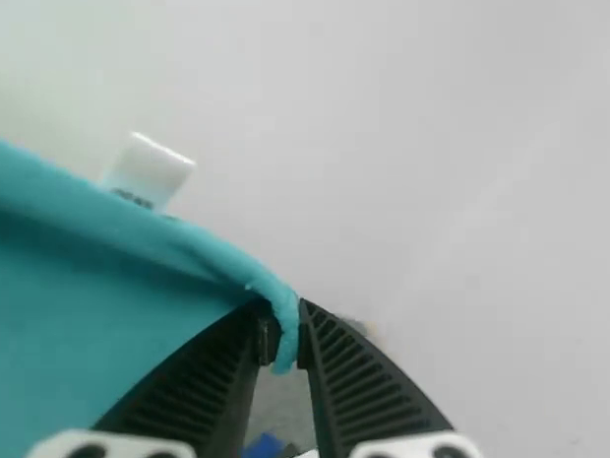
Operator: Range to pixel [304, 165]? A rough figure will do. Write numbers in words.
Robot: Fifty-eight centimetres
Operator: how far away is pixel [97, 136] from the camera in this shot
A rough figure will do. Write numbers in words.
Robot: Fifty centimetres
Operator: Quick one: depth of pixel [211, 190]? A rough figure will do. Write numbers in words.
Robot: Fifty-seven centimetres
Operator: Q: distance between pixel [304, 165] and pixel [203, 385]? A rough figure will do. Write numbers in words.
Robot: Fifty centimetres
Operator: Camera-to-pixel [138, 65] range? A rough figure will do. Write numbers in words.
Robot: Forty-seven centimetres
